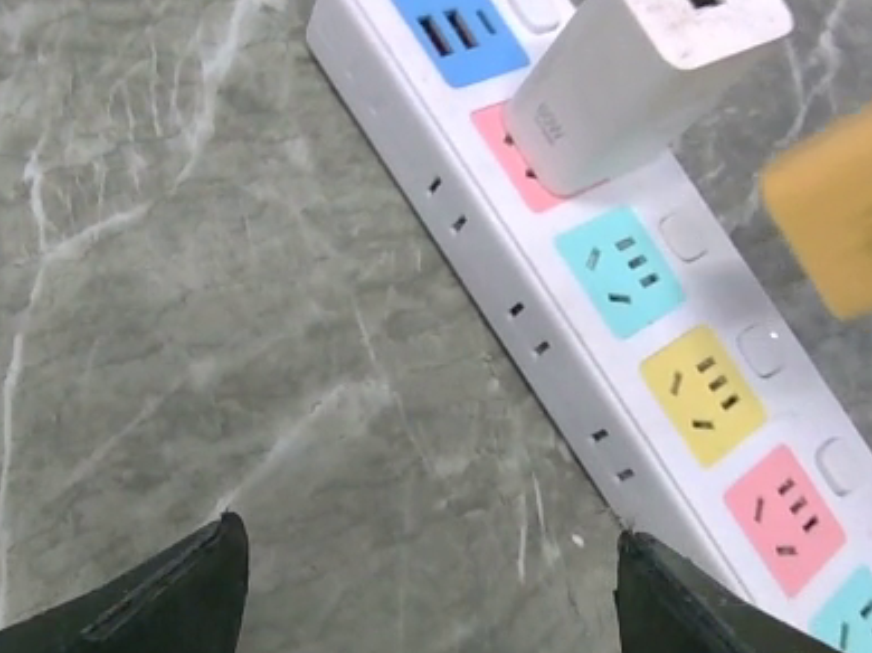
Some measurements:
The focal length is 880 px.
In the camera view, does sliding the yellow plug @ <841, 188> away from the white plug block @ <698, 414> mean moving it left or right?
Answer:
right
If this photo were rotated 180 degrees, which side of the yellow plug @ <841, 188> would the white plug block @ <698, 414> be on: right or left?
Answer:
right
